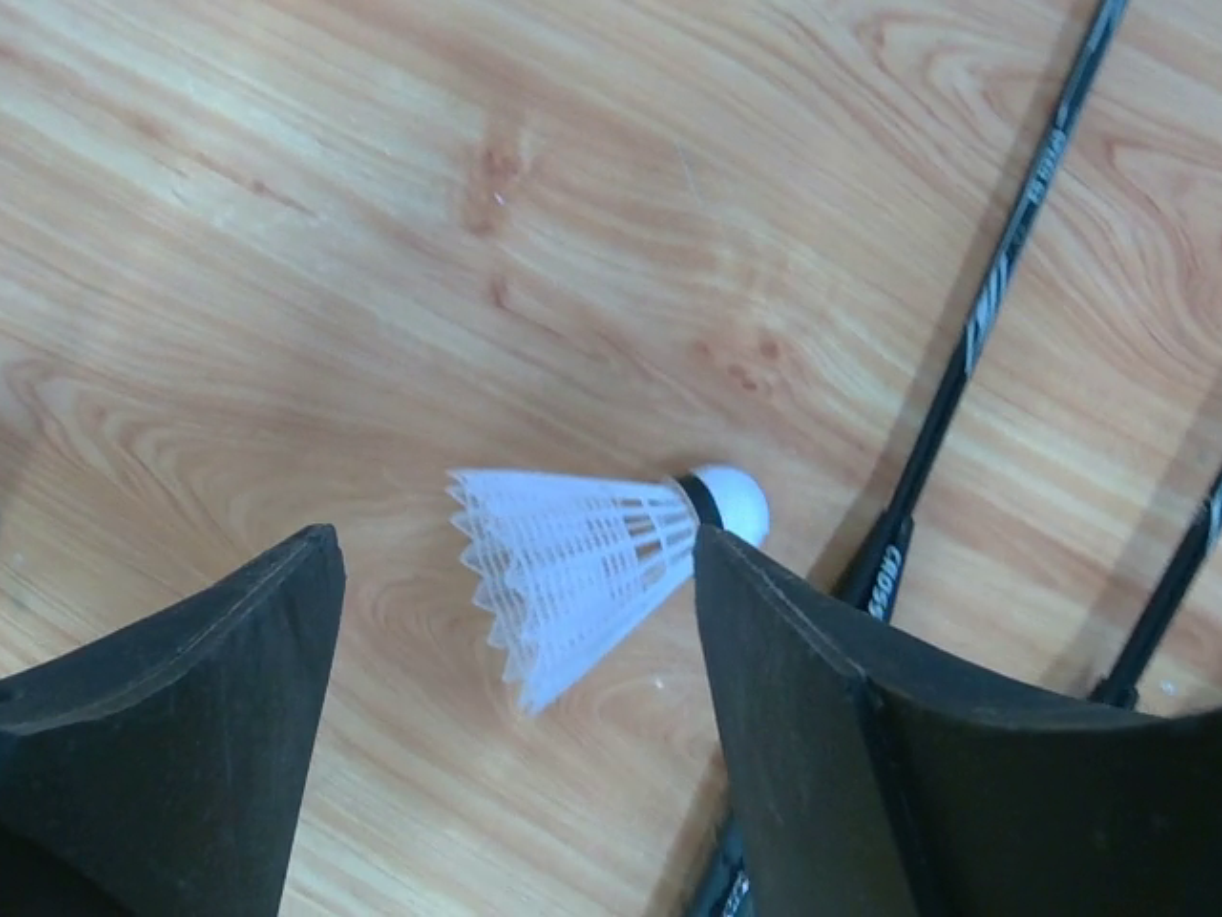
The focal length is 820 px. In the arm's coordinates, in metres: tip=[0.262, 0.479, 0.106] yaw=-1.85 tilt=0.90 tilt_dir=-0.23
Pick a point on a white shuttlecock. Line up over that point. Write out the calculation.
White shuttlecock: pixel (577, 554)
Spot straight below the gripper: (520, 525)
Offset right in the picture ≈ 0.016 m
Offset up in the picture ≈ -0.008 m
Picture right, in the arm's axes = (cos(yaw), sin(yaw)) = (cos(-1.85), sin(-1.85)) = (-0.276, -0.961)
Picture up, in the arm's axes = (-sin(yaw), cos(yaw)) = (0.961, -0.276)
Move = offset right * picture right + offset up * picture up = 0.016 * (-0.276, -0.961) + (-0.008) * (0.961, -0.276) = (-0.012, -0.013) m
Goal = tip + move = (0.262, 0.479) + (-0.012, -0.013) = (0.250, 0.466) m
Length of the move = sqrt((-0.012)^2 + (-0.013)^2) = 0.018 m
Lined up already (within 0.02 m)? 0.018 < 0.02, so yes
